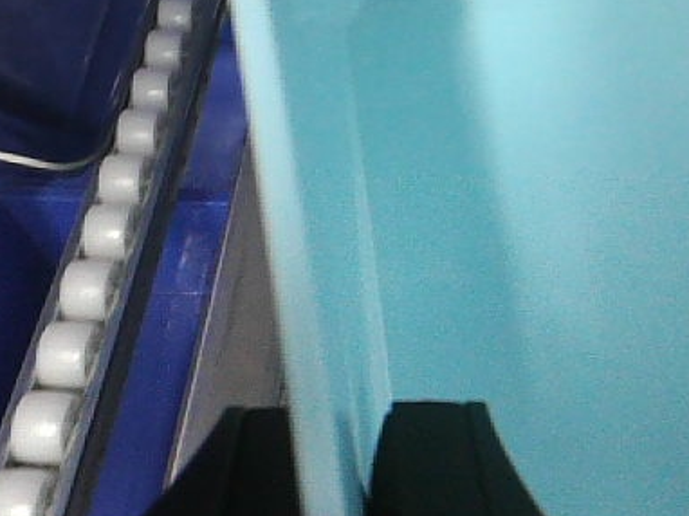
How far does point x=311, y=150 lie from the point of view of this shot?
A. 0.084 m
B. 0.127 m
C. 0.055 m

B. 0.127 m

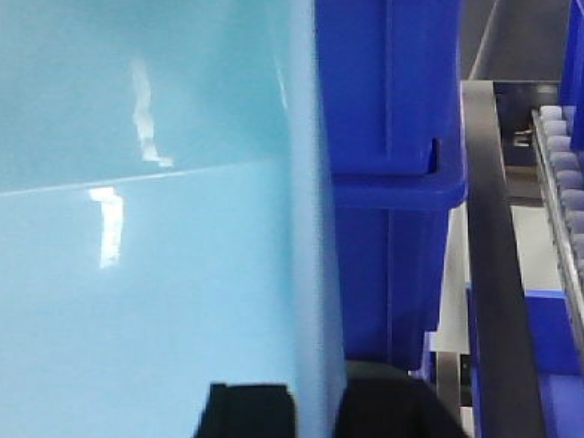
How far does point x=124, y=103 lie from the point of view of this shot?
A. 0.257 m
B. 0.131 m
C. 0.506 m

A. 0.257 m

